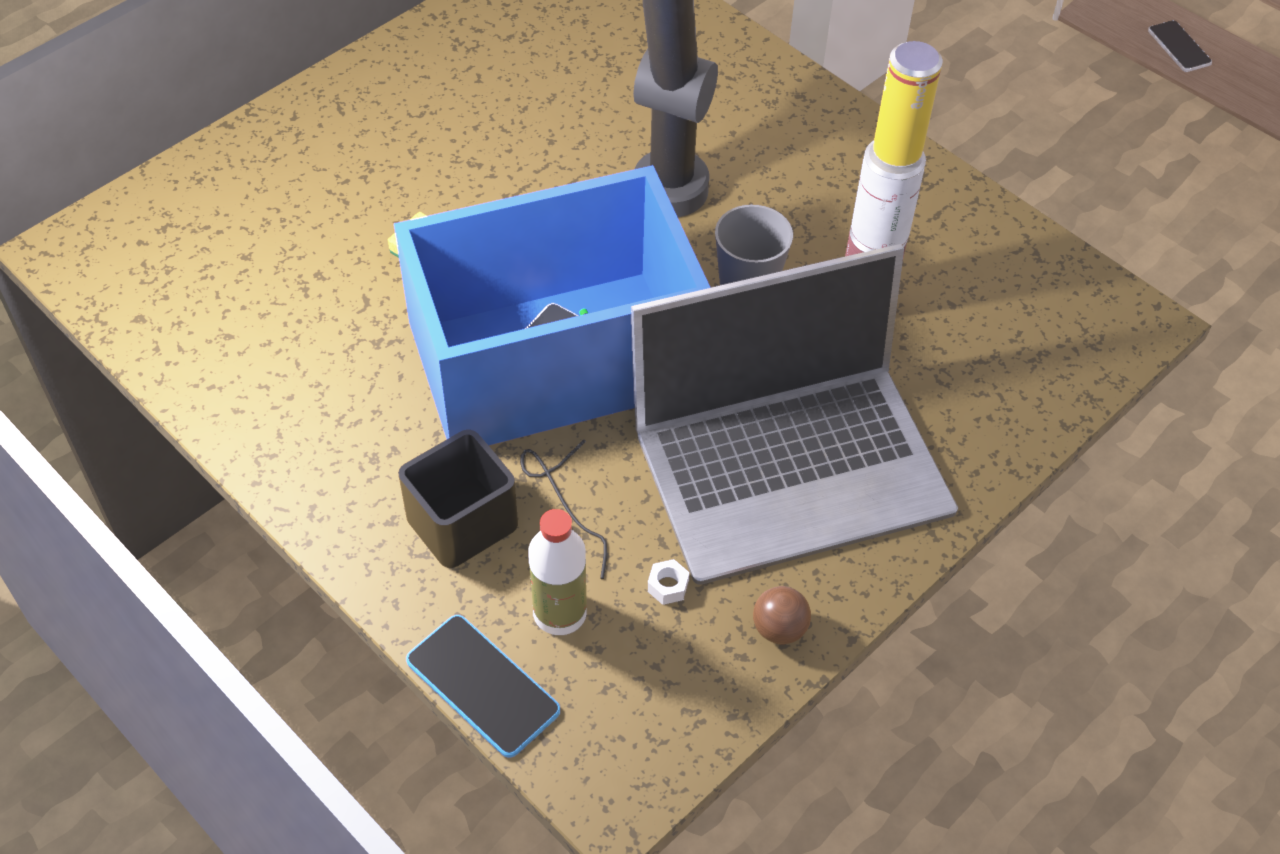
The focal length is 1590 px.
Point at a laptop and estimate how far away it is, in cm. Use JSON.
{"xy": [781, 416], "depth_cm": 180.0}
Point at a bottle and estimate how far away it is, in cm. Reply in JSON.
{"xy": [558, 575], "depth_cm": 154.9}
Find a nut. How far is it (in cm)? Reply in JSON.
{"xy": [667, 592], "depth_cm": 165.5}
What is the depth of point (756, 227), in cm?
187.5
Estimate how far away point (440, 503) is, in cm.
173.5
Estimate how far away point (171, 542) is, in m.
2.558
